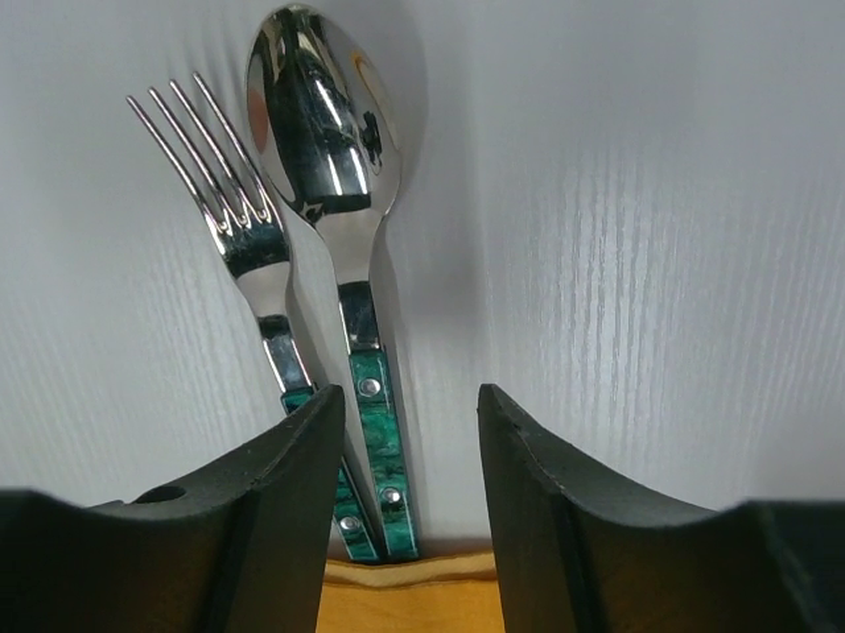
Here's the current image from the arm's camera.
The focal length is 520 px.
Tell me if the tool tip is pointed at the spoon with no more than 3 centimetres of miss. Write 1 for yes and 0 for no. 0
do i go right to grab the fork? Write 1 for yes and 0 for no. 0
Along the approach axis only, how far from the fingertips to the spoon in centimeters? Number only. 4.5
